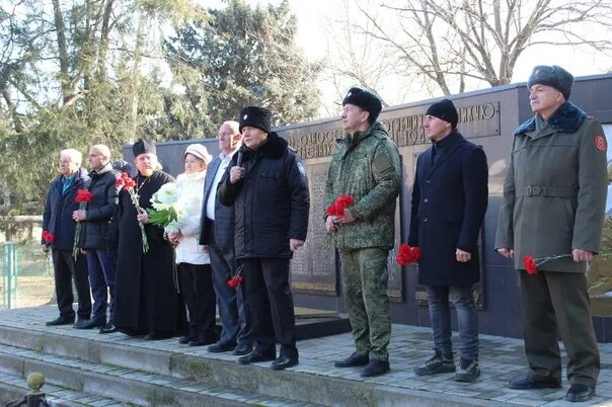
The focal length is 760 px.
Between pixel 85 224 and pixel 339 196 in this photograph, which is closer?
pixel 339 196

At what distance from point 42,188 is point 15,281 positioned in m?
2.78

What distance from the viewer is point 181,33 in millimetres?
31750

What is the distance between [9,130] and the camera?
58.0ft

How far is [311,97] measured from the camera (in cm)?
2728

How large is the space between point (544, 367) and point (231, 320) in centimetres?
294

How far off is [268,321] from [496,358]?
1836 millimetres

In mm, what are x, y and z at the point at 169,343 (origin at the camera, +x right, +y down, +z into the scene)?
(-1290, 1329, 7238)

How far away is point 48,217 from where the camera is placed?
29.7 ft

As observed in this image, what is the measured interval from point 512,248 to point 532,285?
0.29m

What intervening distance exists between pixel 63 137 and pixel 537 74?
1444 centimetres

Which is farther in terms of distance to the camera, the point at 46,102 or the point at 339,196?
the point at 46,102

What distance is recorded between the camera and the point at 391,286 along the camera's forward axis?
329 inches

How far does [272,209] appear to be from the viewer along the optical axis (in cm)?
585

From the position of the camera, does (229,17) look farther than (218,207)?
Yes

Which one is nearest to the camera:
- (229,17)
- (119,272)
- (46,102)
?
(119,272)

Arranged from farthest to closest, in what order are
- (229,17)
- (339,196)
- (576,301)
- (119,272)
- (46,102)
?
1. (229,17)
2. (46,102)
3. (119,272)
4. (339,196)
5. (576,301)

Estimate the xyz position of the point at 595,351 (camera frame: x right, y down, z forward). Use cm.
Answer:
(170, 87, 450)

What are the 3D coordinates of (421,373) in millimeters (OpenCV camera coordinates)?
(801, 1183, 5328)

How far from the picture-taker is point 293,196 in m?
5.85

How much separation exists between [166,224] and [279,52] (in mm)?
22940

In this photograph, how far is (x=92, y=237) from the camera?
26.8ft

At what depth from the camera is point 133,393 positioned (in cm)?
627
